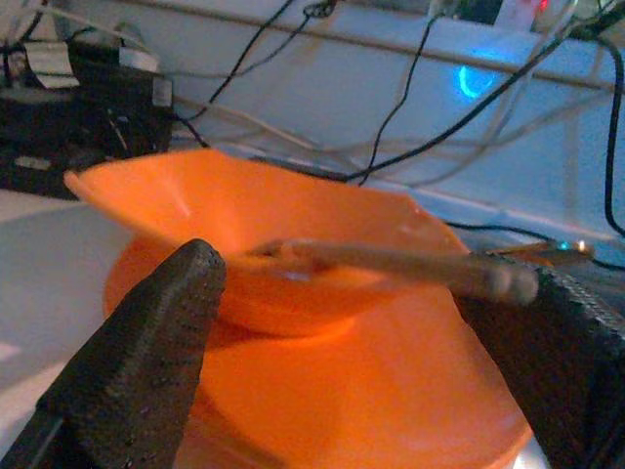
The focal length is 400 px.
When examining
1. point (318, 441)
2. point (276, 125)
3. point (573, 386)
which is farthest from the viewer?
point (276, 125)

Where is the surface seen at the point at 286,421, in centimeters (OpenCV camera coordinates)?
(-1.0, 6.7, 14.4)

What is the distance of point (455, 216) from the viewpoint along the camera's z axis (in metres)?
0.501

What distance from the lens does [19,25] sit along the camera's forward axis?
0.532 meters

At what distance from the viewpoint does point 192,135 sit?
1.823 ft

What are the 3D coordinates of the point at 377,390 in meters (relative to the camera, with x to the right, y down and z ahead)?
(0.027, 0.067, 0.172)

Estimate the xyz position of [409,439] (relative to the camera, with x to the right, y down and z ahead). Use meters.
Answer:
(0.035, 0.075, 0.147)

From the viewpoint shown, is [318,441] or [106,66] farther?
[106,66]

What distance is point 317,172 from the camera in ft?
1.669

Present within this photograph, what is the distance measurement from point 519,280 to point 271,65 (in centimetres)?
50.2

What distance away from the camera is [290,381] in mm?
167

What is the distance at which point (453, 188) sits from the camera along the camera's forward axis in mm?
505

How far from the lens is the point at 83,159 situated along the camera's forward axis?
0.351m

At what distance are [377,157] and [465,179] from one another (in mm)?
113

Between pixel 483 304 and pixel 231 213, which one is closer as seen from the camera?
pixel 483 304

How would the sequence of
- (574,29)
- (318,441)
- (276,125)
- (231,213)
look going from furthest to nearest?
(276,125) → (574,29) → (231,213) → (318,441)

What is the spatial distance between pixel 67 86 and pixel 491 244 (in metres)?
0.524

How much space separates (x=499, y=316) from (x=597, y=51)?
462 millimetres

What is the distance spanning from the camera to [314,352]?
0.621 ft

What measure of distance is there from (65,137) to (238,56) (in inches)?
10.25

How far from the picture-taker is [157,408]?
0.066m

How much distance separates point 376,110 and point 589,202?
27.4 cm

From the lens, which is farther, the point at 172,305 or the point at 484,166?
the point at 484,166
